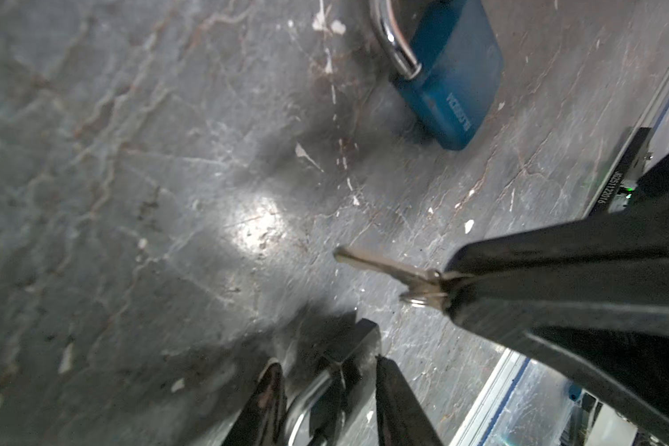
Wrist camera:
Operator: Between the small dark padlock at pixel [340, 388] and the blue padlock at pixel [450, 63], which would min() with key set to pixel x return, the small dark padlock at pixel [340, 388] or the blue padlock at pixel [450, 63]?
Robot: the small dark padlock
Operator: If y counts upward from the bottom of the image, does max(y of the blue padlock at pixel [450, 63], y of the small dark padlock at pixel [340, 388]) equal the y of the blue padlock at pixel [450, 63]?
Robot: yes
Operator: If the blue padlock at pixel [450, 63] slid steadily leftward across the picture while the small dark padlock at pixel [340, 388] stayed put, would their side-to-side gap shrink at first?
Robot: yes
